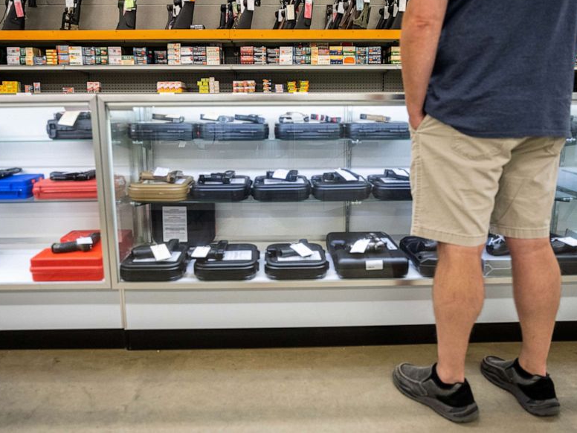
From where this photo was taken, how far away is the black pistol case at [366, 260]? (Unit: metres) 1.590 metres
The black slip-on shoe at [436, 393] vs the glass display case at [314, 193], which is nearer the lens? The black slip-on shoe
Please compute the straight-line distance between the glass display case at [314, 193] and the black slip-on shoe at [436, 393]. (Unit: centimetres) 77.7 centimetres
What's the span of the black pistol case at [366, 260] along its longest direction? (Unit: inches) 11.0 inches
